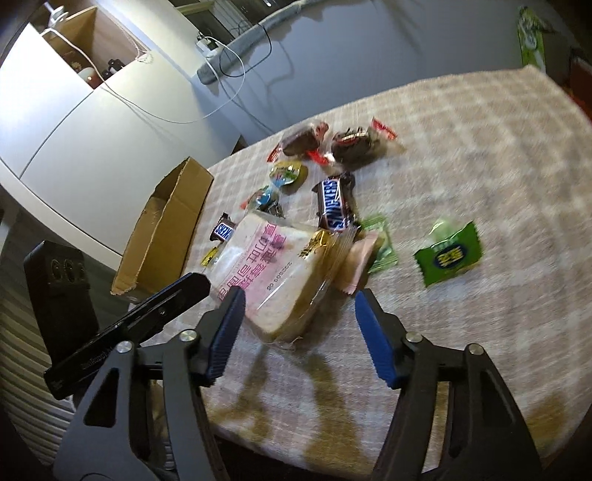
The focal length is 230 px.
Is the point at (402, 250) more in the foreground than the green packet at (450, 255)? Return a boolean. false
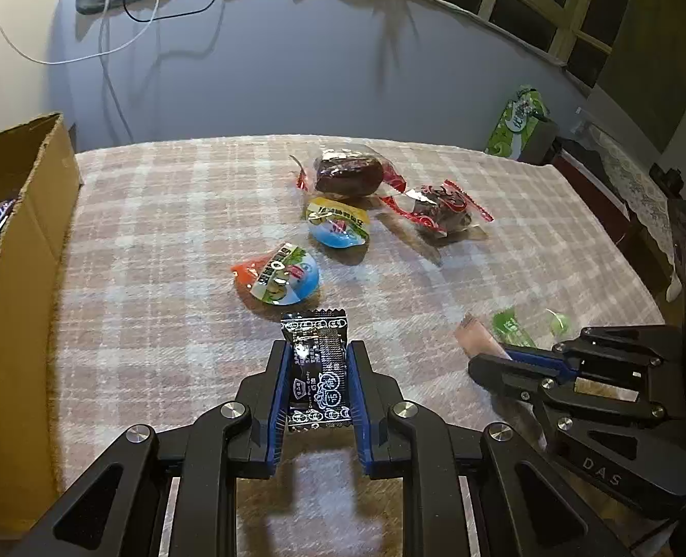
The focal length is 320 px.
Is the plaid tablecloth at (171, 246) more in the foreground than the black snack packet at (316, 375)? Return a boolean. false
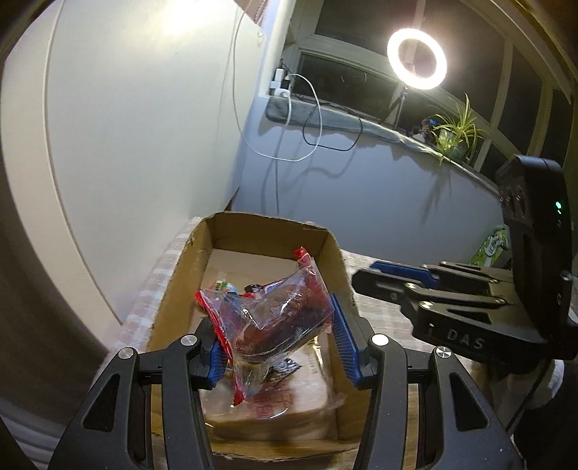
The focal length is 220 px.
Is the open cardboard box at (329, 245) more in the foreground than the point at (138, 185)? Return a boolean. false
